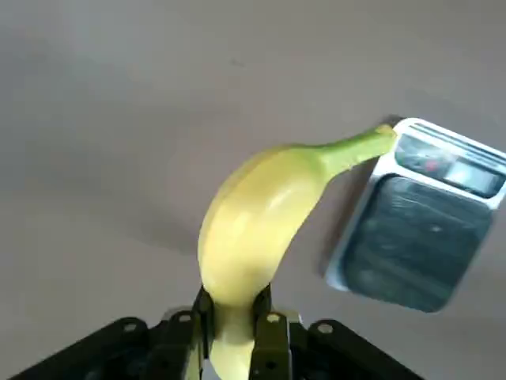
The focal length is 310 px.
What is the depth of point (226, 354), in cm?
13.1
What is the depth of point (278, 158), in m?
0.130
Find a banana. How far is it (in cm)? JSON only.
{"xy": [261, 214], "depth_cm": 11.9}
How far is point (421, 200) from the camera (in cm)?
32.5
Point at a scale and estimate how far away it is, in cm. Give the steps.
Pixel: (419, 237)
Opposite edges: (377, 299), (460, 134)
Size in pixels = √((460 - 377)² + (299 - 134)²) = 185 px
Physical size ≈ 20.1 cm
Depth = focal length × physical size / size in pixels = 310 × 20.1 / 185 = 33.7 cm
